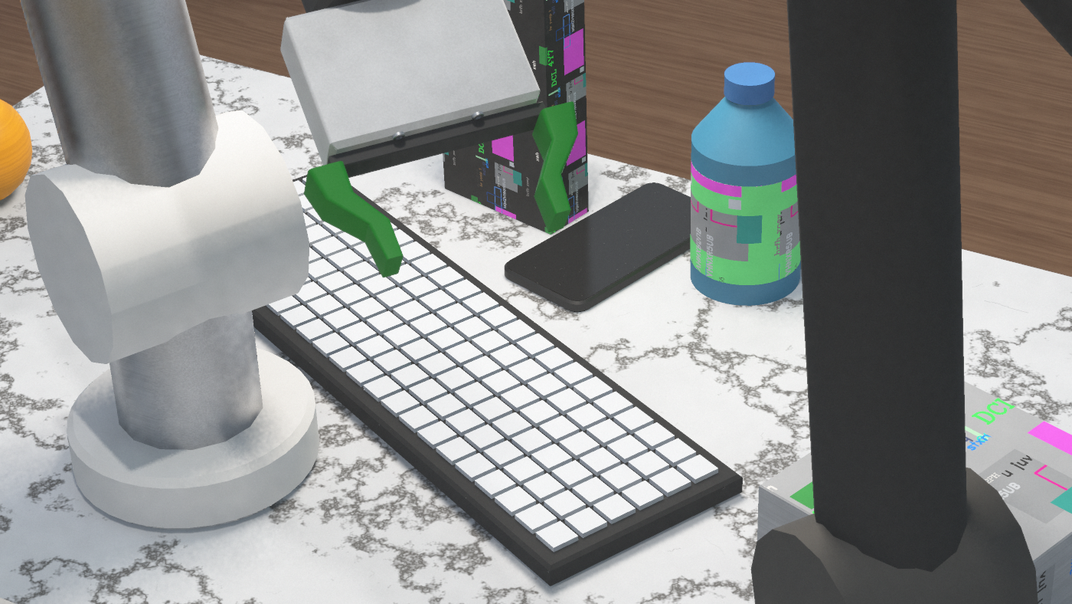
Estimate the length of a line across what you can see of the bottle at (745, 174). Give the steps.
Actual span ≈ 15.1 cm
Edge pixels: (745, 62), (745, 305)
Apparent span = 305 - 62 = 243 px
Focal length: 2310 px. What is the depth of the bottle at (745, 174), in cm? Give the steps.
Distance from the camera = focal length * actual span / apparent span = 2310 * 15.1 / 243 = 143.5 cm
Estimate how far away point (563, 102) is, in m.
1.46
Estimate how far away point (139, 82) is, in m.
1.17
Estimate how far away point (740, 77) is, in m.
1.37
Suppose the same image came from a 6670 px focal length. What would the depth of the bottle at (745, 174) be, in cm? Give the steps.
Distance from the camera = focal length * actual span / apparent span = 6670 * 15.1 / 243 = 414.5 cm
